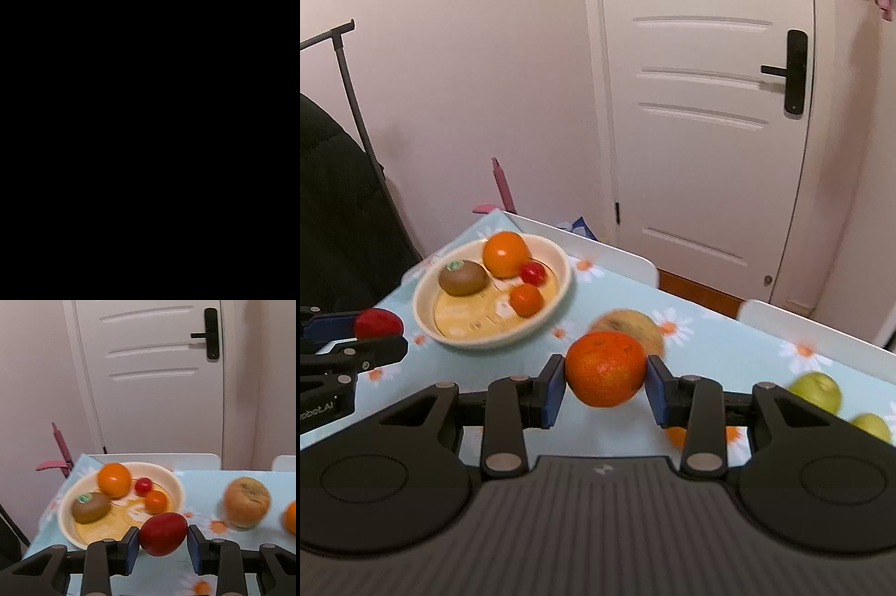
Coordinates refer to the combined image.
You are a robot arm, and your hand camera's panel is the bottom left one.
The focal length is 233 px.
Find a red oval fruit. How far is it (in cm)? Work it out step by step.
Position in the image: (164, 534)
Edges: (150, 518), (177, 548)
Apparent size = sqrt((177 - 150)^2 + (548 - 518)^2) = 40 px
True size ≈ 2.5 cm
Distance = focal length * true size / apparent size = 233 * 2.5 / 40 = 14.6 cm
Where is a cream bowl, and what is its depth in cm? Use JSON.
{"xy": [175, 485], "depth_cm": 37.0}
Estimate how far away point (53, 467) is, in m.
0.595
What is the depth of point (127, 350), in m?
1.089
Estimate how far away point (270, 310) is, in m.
0.694
